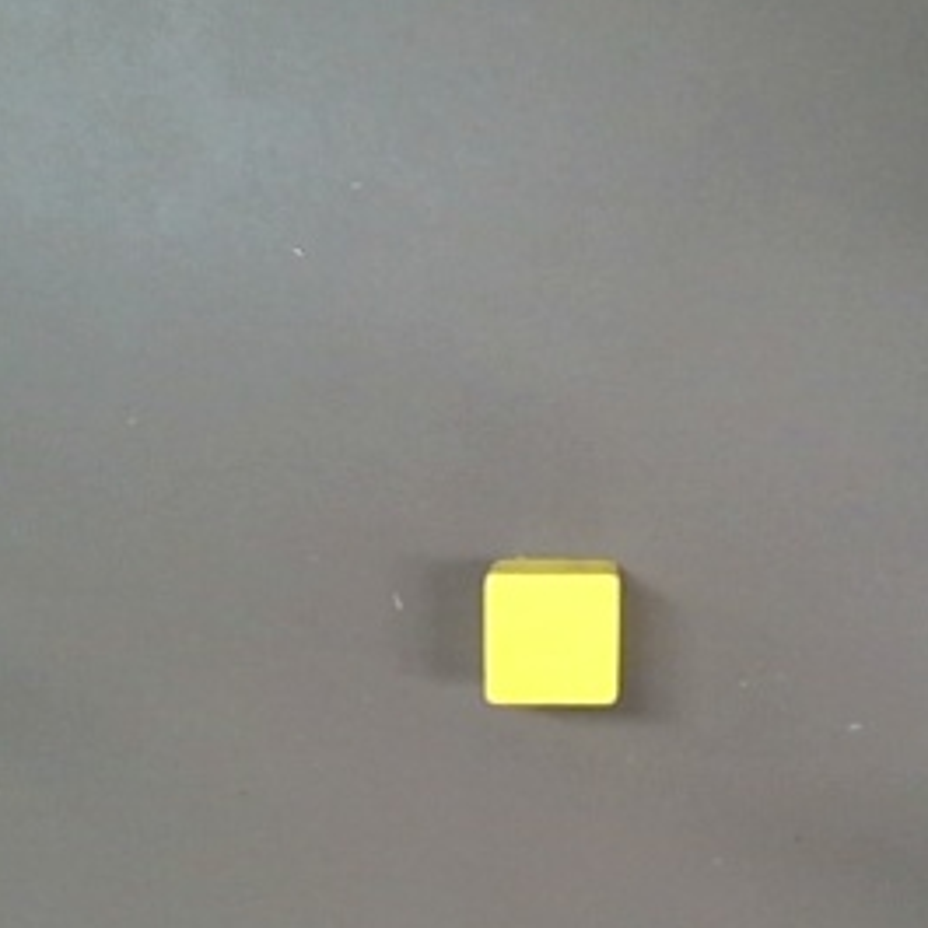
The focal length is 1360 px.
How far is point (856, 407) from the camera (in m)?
0.536
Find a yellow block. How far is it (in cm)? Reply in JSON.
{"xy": [551, 607], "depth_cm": 50.7}
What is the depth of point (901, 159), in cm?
52.0
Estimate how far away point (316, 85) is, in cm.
52.3
